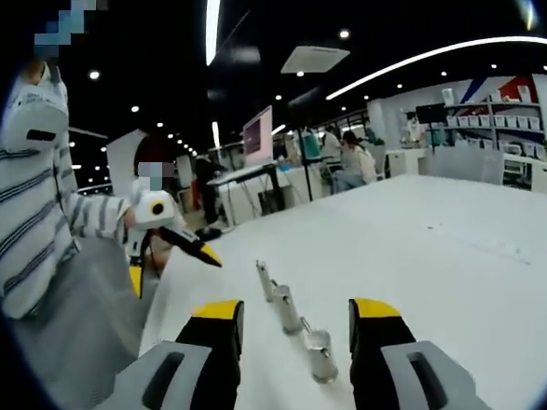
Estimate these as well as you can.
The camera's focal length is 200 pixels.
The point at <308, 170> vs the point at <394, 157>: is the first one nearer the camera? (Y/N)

Y

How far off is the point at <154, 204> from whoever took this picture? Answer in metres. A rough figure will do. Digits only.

0.3

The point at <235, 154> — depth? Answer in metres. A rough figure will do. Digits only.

5.2

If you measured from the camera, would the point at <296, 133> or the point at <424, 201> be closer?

point at <424, 201>

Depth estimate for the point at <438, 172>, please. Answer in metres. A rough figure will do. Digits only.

0.8

